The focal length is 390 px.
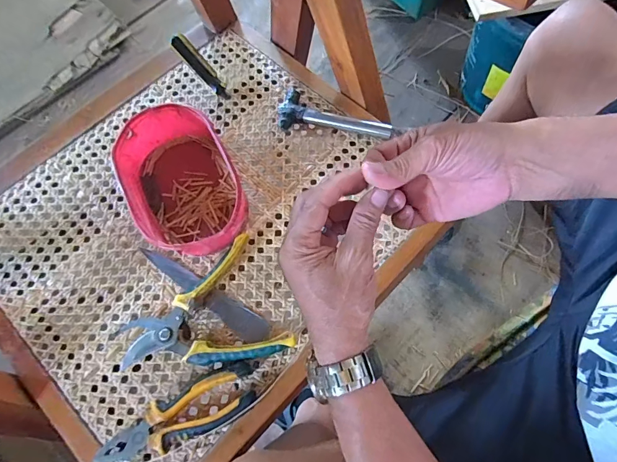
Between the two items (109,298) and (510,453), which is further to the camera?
(109,298)

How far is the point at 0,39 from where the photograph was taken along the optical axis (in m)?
1.19

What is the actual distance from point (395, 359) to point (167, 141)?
62.8cm

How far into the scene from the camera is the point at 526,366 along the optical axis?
40.3 cm

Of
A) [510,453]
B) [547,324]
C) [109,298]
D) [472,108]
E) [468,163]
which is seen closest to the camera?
[468,163]

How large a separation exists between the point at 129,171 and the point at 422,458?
0.43 metres

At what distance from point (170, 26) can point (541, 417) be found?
135.9 centimetres

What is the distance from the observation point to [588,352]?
1.051ft

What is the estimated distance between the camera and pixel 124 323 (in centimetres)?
45.7

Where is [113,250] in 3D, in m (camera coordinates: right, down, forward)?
(-0.230, 0.023, 0.493)

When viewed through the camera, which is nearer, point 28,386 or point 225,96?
point 28,386

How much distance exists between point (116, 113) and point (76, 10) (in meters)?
0.98

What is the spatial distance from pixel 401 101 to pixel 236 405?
0.94 m

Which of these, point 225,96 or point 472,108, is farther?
point 472,108

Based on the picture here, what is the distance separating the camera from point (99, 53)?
1.20 meters

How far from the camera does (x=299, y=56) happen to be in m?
0.55

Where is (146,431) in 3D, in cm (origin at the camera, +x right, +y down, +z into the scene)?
(-15.7, 19.7, 40.1)

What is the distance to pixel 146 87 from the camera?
0.58 metres

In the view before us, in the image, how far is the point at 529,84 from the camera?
1.787ft

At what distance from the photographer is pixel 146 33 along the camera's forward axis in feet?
4.04

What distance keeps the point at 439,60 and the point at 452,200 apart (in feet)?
3.16

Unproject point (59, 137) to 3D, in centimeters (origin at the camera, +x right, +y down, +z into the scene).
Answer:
(-33.1, -12.6, 56.2)

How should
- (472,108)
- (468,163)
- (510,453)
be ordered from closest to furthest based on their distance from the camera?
(468,163) → (510,453) → (472,108)
